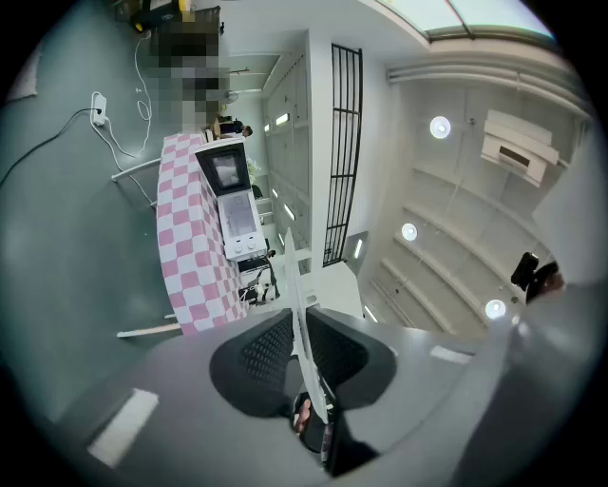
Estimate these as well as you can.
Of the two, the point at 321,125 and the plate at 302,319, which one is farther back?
The point at 321,125
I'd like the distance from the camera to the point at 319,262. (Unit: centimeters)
429 cm
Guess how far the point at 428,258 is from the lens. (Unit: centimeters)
341 cm
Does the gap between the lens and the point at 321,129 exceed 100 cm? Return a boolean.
True
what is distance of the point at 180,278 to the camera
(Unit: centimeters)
51 cm
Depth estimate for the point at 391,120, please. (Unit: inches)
99 in
